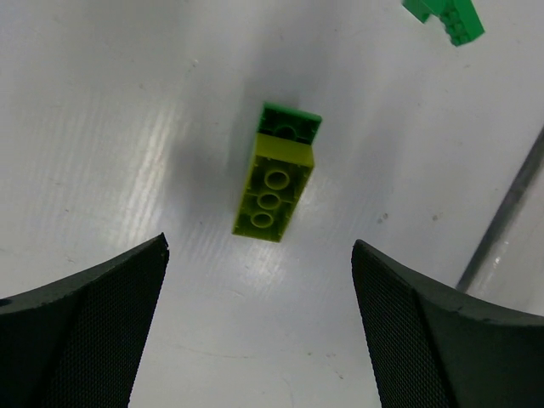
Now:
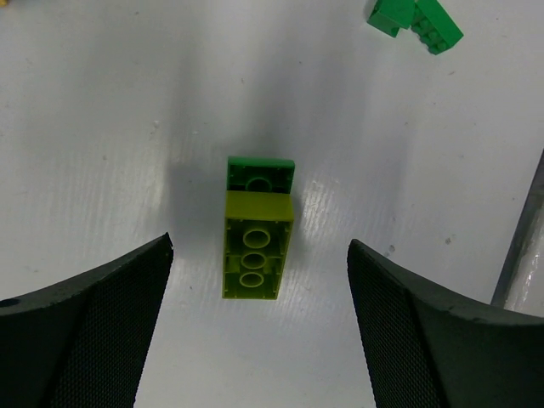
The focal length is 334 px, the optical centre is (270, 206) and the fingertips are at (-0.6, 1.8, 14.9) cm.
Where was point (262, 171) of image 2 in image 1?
[291, 120]
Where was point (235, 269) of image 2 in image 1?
[249, 207]
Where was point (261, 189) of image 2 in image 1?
[287, 137]
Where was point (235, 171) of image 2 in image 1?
[268, 115]
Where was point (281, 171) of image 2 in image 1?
[308, 123]
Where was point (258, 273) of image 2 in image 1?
[270, 214]
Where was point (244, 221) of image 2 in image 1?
[271, 160]
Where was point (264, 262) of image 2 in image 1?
[278, 204]
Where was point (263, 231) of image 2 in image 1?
[284, 173]
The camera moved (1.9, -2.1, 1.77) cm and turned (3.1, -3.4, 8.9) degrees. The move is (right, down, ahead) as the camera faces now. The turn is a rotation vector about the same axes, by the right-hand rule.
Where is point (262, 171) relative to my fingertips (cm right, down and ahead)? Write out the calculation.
In image 1: (291, 120)
Lens distortion: small
With the camera's turn undone = (291, 120) rotated by (-3.1, 3.4, -8.9) degrees = (298, 135)
Shift in x = 298 - 262 = 36 px
Pixels from centre = 298 - 270 = 28 px
Depth = (focal length * move right - pixels from centre * move ahead) / shift = (334 * 1.9 - 28 * 1.77) / 36 = (634.6 - 49.56) / 36 = 585.04 / 36 = 16.3 cm
Right of the camera = (x - centre x) * depth / focal length = (262 - 270) * 16.3 / 334 = -0.4 cm
Down from the camera = (y - centre y) * depth / focal length = (171 - 206) * 16.3 / 334 = -1.7 cm
From the fingertips = (right, down, depth) - fingertips = (-0.4, -1.7, 16.3) - (-0.6, 1.8, 14.9) = (0.2, -3.5, 1.4) cm
Between the fingers? no
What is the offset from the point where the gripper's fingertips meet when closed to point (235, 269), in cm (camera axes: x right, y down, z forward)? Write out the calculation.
In image 1: (249, 207)
Lens distortion: small
With the camera's turn undone = (249, 207) rotated by (-3.1, 3.4, -8.9) degrees = (271, 227)
Shift in y = 227 - 269 = -42 px
Pixels from centre = 227 - 206 = 21 px
Depth = (focal length * move down - pixels from centre * move ahead) / shift = (334 * (-2.1) - 21 * 1.77) / (-42) = (-701.4 - 37.17) / (-42) = -738.57 / (-42) = 17.6 cm
Right of the camera = (x - centre x) * depth / focal length = (235 - 270) * 17.6 / 334 = -1.8 cm
Down from the camera = (y - centre y) * depth / focal length = (269 - 206) * 17.6 / 334 = 3.3 cm
From the fingertips = (right, down, depth) - fingertips = (-1.8, 3.3, 17.6) - (-0.6, 1.8, 14.9) = (-1.2, 1.5, 2.7) cm
Between the fingers? no
